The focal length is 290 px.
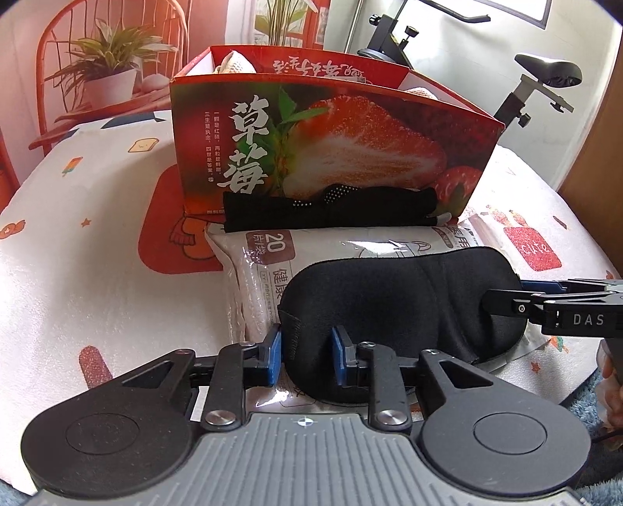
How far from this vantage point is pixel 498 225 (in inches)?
12.86

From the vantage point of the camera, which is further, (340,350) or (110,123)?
(110,123)

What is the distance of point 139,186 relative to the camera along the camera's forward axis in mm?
282

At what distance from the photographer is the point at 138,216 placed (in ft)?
0.819

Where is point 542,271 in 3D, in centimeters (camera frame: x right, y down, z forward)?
(29.7, 1.1, 27.8)

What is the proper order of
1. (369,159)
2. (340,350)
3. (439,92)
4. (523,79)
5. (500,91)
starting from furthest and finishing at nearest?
(500,91), (523,79), (439,92), (369,159), (340,350)

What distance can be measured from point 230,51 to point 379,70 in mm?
223

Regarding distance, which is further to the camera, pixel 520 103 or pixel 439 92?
pixel 520 103

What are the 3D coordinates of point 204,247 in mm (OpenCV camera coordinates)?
(-87, -13, 234)

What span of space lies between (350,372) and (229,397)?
0.155 feet

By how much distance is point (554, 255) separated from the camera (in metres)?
0.308

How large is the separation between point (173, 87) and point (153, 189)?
0.473 ft

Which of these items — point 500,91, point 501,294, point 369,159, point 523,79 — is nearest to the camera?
point 501,294

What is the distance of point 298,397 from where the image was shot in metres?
0.149

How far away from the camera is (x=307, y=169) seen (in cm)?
23.8

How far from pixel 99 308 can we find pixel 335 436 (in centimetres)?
20.7

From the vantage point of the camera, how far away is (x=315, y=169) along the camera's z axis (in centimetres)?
23.9

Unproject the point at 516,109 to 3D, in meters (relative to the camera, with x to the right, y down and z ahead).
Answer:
(0.699, -0.512, 0.677)

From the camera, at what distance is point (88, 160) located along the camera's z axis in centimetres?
31.4

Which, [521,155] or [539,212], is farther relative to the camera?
[521,155]

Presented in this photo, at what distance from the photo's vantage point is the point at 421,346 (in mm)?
169

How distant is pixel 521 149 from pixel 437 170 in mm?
1102

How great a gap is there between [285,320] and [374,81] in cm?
40.6
